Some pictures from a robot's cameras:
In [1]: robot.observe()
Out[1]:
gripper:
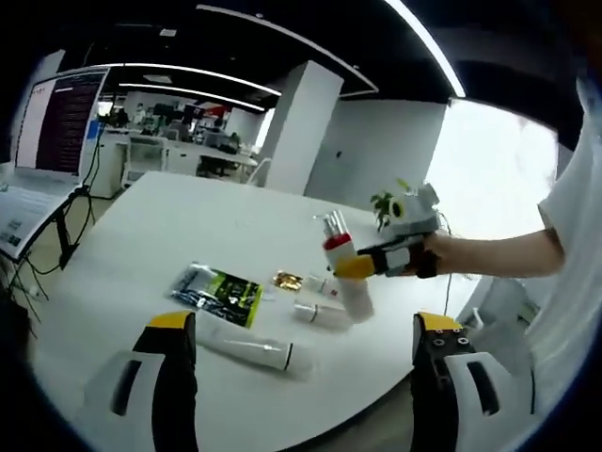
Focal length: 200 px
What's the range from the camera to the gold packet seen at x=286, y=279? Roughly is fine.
about 45 centimetres
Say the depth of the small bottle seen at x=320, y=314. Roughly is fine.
about 34 centimetres
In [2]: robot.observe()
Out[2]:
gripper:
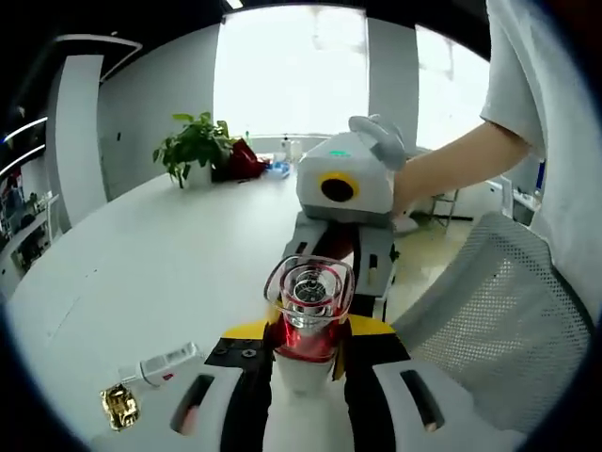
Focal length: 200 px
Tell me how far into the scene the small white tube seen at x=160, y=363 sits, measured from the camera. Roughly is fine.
about 14 centimetres
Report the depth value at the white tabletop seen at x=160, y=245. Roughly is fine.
about 39 centimetres
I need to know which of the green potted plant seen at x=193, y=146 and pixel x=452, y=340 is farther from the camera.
the green potted plant seen at x=193, y=146
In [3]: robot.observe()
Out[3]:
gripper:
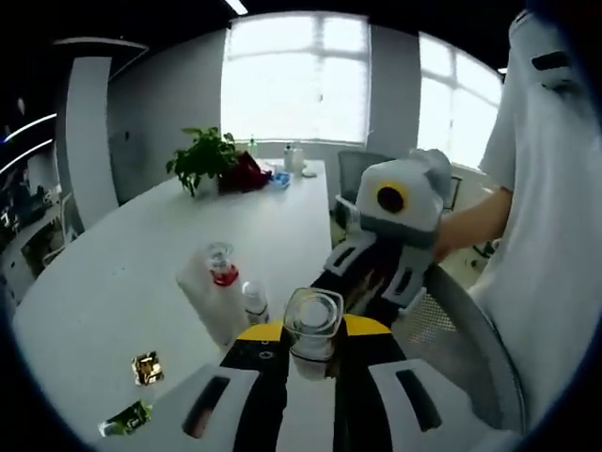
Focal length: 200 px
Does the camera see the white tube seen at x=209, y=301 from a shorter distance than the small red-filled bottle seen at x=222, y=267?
yes
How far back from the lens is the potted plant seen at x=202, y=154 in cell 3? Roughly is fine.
about 78 centimetres
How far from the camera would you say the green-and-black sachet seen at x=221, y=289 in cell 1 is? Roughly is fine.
about 33 centimetres
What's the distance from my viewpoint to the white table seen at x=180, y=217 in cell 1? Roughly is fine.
about 52 centimetres
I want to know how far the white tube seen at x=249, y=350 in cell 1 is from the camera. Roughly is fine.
about 22 centimetres
